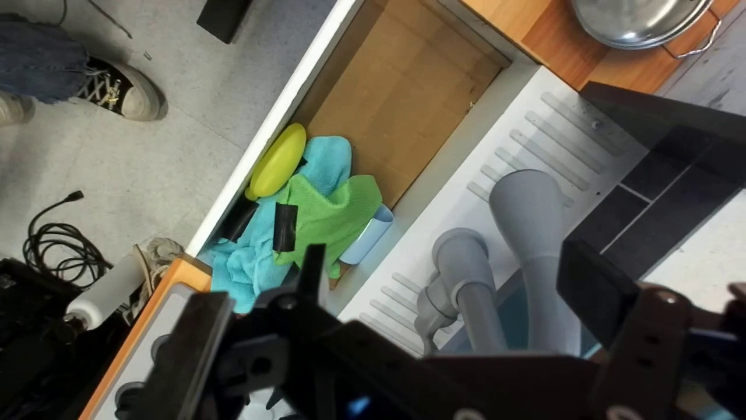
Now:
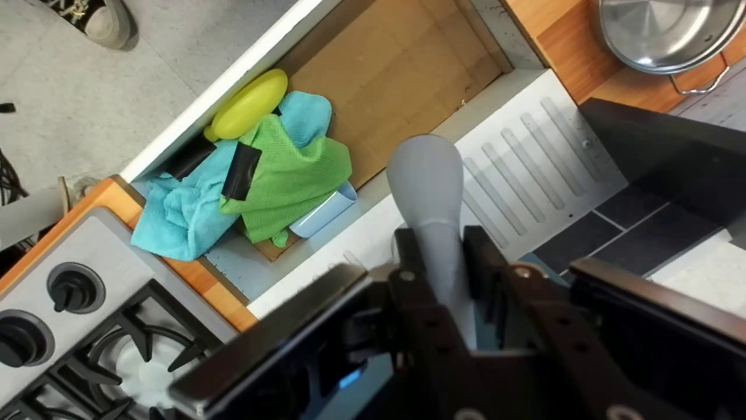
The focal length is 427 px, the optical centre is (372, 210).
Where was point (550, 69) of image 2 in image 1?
[542, 65]
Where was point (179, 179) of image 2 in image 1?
[235, 241]
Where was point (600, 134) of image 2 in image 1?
[607, 113]
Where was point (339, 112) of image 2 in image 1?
[358, 144]
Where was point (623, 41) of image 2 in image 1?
[607, 21]
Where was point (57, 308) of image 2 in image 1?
hidden
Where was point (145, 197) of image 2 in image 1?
[211, 265]
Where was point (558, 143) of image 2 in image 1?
[568, 130]
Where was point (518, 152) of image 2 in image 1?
[531, 148]
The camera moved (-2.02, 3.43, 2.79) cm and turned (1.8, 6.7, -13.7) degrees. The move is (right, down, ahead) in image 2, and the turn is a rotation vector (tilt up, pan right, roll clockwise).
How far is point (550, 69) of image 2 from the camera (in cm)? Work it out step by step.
Same point in image 1: (542, 65)
Lens distortion: small
Without the rotation = (542, 65) rotated by (-1.8, -6.7, 13.7) degrees = (512, 122)
Disparity in y = 122 - 69 = 53 px
Pixels from centre = 122 - 210 = -88 px
Depth = (focal length × move down - pixels from centre × move ahead) / disparity = (427 × 3.43 - (-88) × 2.79) / 53 = (1464.61 - (-245.52)) / 53 = 1710.13 / 53 = 32.3 cm
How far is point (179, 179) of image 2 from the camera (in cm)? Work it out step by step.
Same point in image 1: (235, 241)
Lens distortion: small
Without the rotation = (235, 241) rotated by (-1.8, -6.7, 13.7) degrees = (172, 215)
Disparity in y = 215 - 179 = 36 px
Pixels from centre = 215 - 210 = 5 px
Depth = (focal length × move down - pixels from centre × move ahead) / disparity = (427 × 3.43 - 5 × 2.79) / 36 = (1464.61 - 13.95) / 36 = 1450.66 / 36 = 40.3 cm
